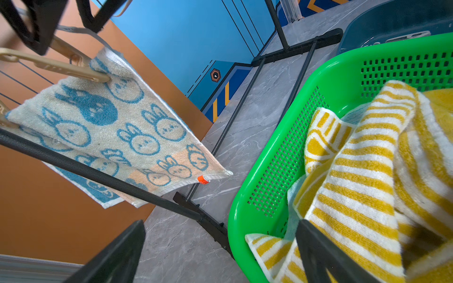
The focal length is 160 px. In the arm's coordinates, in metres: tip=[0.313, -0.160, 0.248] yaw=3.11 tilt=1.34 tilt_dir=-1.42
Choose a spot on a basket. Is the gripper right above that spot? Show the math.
Basket: pixel (269, 147)
Spot straight below the gripper: (294, 265)
Offset right in the image ≈ 0.007 m (measured in the arm's xy plane; from this camera angle, the point appears left of the landing spot)
Offset up in the image ≈ 0.157 m
Image right, in the arm's axes = (cos(yaw), sin(yaw)) = (cos(3.11), sin(3.11)) = (-1.000, 0.032)
Image up, in the arm's axes = (-sin(yaw), cos(yaw)) = (-0.032, -1.000)
Move = offset right × image right + offset up × image up = 0.007 × (-1.000, 0.032) + 0.157 × (-0.032, -1.000) = (-0.012, -0.157) m
Target = tip + move = (0.313, -0.160) + (-0.012, -0.157) = (0.301, -0.317) m
Distance to move = √((-0.012)² + (-0.157)²) = 0.157 m
Lined up (within 0.02 m)? 0.157 ≥ 0.02, so no
